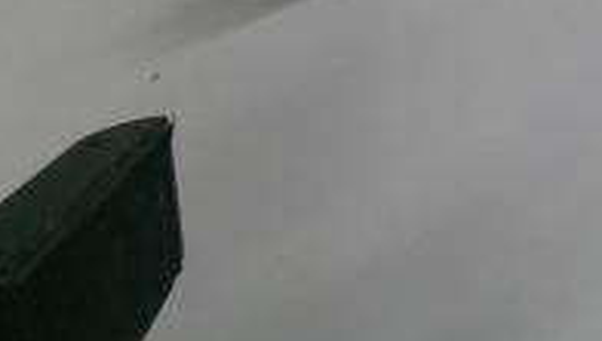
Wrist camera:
1. Ranking pixel [449, 321] and pixel [511, 75] by distance from the camera, which comes out farther?
[a] pixel [449, 321]
[b] pixel [511, 75]
[b] pixel [511, 75]
2. From where this photo was taken, how far away is pixel [277, 314]?
[a] 18.5 centimeters
[b] 10.7 centimeters
[c] 3.5 centimeters
[d] 6.2 centimeters
[a] 18.5 centimeters
3. Is the distance from the camera to pixel [585, 284] greater than the distance to pixel [4, 308]?
[a] Yes
[b] No
[a] Yes
4. Is pixel [241, 238] further back in the scene than pixel [188, 81]?
[a] Yes
[b] No
[b] No
